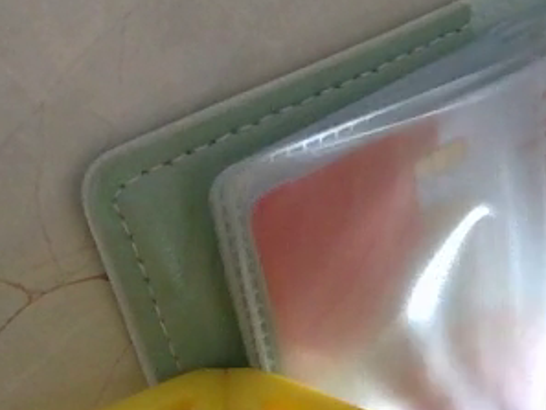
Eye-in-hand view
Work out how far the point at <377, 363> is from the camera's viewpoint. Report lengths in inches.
4.0 in.
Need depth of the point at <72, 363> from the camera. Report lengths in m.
0.086 m.
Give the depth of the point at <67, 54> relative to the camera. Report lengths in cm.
7.5 cm.
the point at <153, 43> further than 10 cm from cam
No.
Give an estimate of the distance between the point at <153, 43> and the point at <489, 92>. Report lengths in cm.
4.7 cm.
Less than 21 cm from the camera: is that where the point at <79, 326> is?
Yes.
